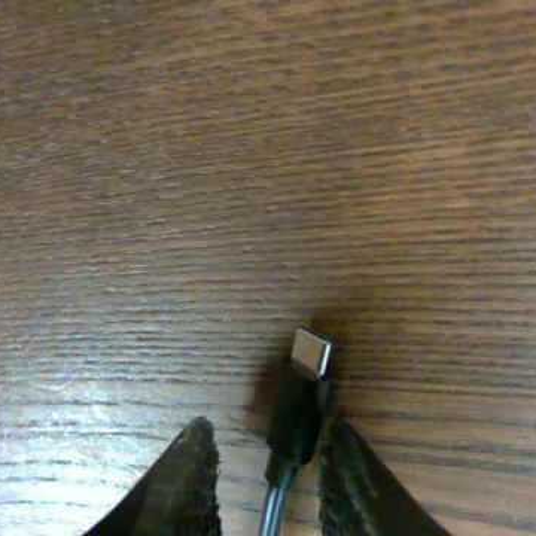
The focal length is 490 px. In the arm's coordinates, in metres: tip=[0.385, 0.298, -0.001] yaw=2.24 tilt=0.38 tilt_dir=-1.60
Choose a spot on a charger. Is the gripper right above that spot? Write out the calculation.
Charger: at (305, 371)
Going straight down, the gripper lands at: (276, 438)
Gap right in the image ≈ 0.005 m
Gap up in the image ≈ 0.015 m
Image right, in the arm's axes = (cos(yaw), sin(yaw)) = (cos(2.24), sin(2.24)) = (-0.620, 0.784)
Image up, in the arm's axes = (-sin(yaw), cos(yaw)) = (-0.784, -0.620)
Move = gap right × image right + gap up × image up = 0.005 × (-0.620, 0.784) + 0.015 × (-0.784, -0.620) = (-0.015, -0.005) m
New position = tip + move = (0.385, 0.298) + (-0.015, -0.005) = (0.370, 0.293) m
Length of the move = √((-0.015)² + (-0.005)²) = 0.016 m
Lined up (within 0.02 m)? 0.016 < 0.02, so yes
